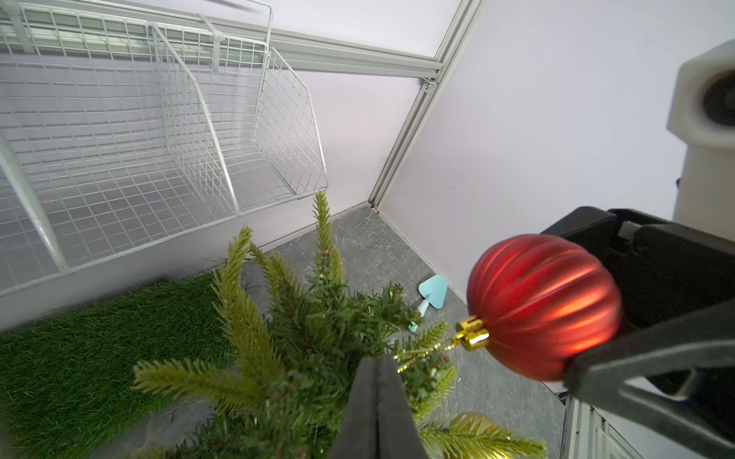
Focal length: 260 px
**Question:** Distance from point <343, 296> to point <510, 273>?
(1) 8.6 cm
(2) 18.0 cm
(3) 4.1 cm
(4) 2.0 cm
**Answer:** (1) 8.6 cm

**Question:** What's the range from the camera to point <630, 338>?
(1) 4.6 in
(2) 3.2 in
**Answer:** (2) 3.2 in

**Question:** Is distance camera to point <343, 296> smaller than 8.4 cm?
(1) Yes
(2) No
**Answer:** (2) No

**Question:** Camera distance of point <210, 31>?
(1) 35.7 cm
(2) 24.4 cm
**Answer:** (2) 24.4 cm

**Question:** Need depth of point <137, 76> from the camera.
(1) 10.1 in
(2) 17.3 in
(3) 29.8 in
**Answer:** (1) 10.1 in

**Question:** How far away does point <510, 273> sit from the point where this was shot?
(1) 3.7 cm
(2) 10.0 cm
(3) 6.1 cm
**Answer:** (2) 10.0 cm

